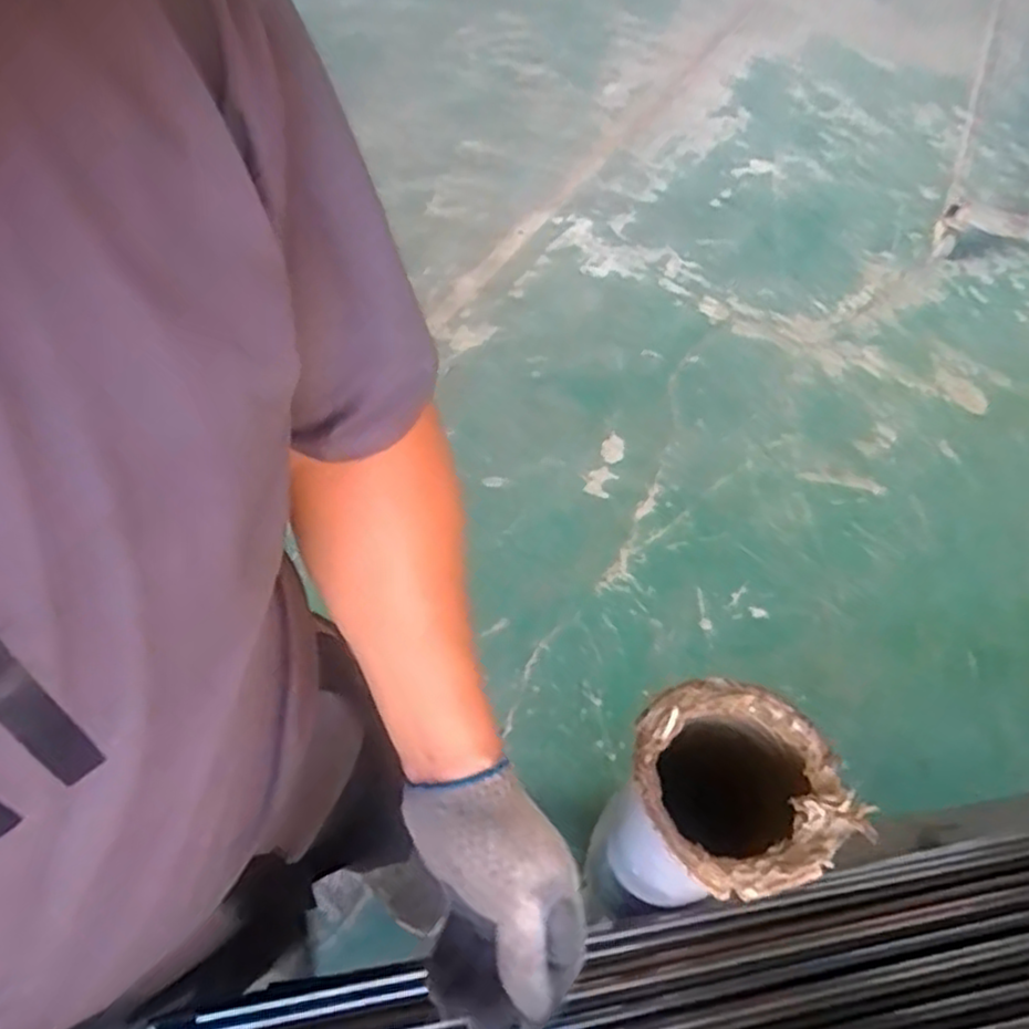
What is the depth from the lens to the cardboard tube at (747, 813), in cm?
50.5
